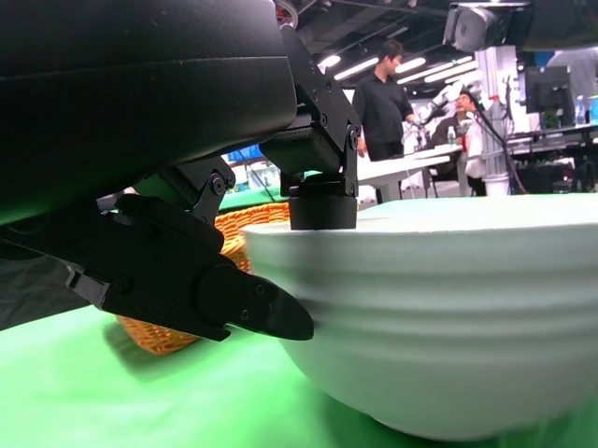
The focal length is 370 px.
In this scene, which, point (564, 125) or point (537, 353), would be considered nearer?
point (537, 353)

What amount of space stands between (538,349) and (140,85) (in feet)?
0.431

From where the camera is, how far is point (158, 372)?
0.292 metres

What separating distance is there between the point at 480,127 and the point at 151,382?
3082 mm

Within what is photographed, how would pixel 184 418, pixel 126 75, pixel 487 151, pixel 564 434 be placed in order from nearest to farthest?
pixel 126 75 → pixel 564 434 → pixel 184 418 → pixel 487 151

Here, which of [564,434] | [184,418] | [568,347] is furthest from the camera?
[184,418]

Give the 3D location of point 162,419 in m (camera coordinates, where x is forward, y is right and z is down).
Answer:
(0.232, -0.092, 0.125)

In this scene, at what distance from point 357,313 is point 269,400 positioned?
13.6 cm

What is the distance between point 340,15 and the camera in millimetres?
4734

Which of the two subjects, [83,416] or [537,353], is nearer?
[537,353]

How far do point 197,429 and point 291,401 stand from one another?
58 millimetres

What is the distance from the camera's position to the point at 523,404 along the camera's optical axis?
0.126m

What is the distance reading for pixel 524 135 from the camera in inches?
119.56

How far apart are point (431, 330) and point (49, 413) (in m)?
0.286

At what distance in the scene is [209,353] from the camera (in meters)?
0.311

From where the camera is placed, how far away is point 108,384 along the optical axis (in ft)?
0.949

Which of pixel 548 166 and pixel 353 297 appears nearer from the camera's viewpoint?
pixel 353 297

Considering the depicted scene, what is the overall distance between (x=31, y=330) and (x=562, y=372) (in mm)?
554

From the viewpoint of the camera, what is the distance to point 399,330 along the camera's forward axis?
0.415ft

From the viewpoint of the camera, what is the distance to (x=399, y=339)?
12.6 centimetres

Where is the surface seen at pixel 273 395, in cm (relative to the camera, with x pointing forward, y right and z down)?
(23.7, -2.1, 11.1)

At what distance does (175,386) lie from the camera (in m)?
0.269

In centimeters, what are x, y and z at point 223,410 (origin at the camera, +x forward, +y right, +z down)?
(23.1, -5.2, 11.8)
